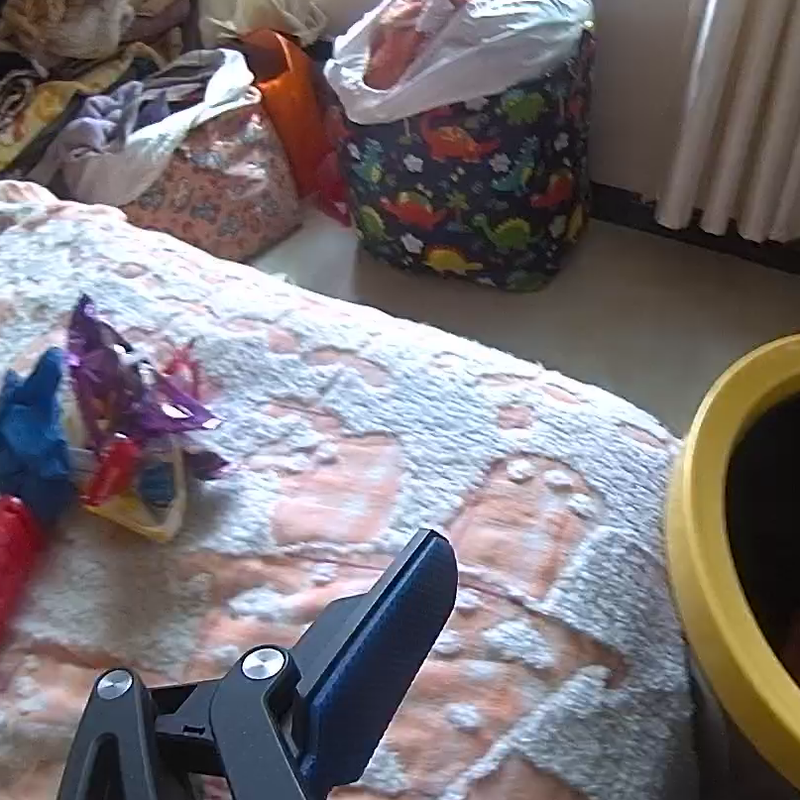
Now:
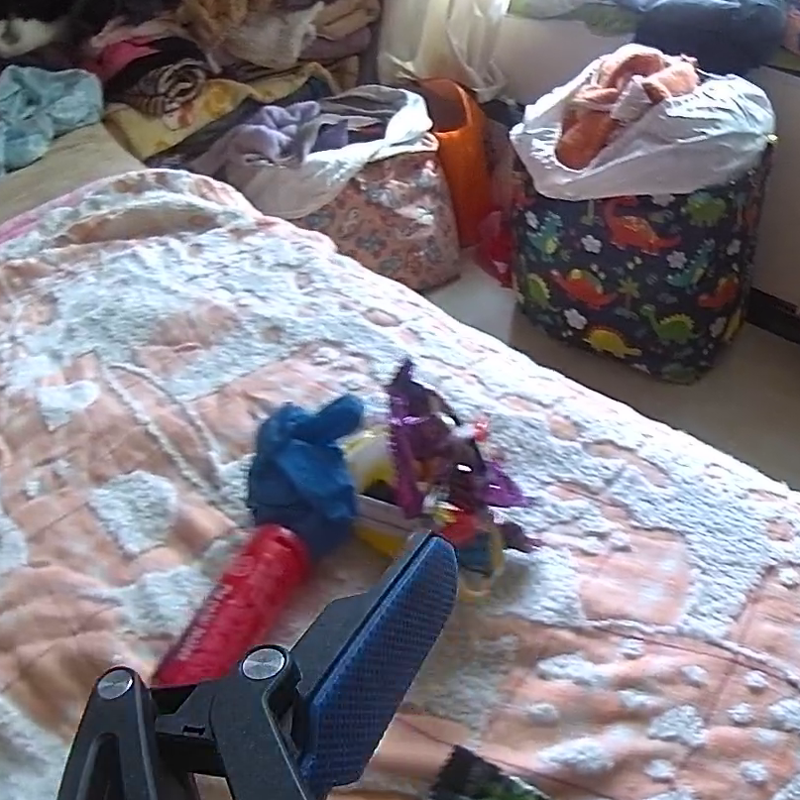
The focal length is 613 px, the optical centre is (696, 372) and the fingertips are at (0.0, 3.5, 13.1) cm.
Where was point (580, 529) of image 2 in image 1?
[288, 447]
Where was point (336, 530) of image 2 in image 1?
[56, 489]
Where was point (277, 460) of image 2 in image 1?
[1, 429]
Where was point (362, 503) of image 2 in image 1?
[75, 456]
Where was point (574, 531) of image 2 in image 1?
[282, 450]
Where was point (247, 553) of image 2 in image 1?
out of view
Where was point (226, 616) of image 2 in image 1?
out of view
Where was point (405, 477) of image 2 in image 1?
[88, 418]
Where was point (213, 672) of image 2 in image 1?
out of view
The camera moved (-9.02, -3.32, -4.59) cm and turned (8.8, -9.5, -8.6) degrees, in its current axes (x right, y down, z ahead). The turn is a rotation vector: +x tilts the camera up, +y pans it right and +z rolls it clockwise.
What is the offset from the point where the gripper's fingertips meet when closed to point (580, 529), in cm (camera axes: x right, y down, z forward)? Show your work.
Same point in image 1: (288, 447)
Lens distortion: too large to triangulate
Depth ~ 29.3 cm
Right of the camera ~ -5.7 cm
Down from the camera ~ 7.8 cm
Offset = (right, down, depth) - fingertips = (-5.7, 7.8, 29.3) - (0.0, 3.5, 13.1) = (-5.7, 4.3, 16.2) cm
Between the fingers? no
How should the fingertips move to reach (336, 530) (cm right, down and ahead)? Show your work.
Same point in image 1: (56, 489)
Lens distortion: too large to triangulate
Depth ~ 22.1 cm
Right of the camera ~ -15.3 cm
Down from the camera ~ 6.7 cm
Offset = (right, down, depth) - fingertips = (-15.3, 6.7, 22.1) - (0.0, 3.5, 13.1) = (-15.3, 3.2, 9.0) cm
Between the fingers? no
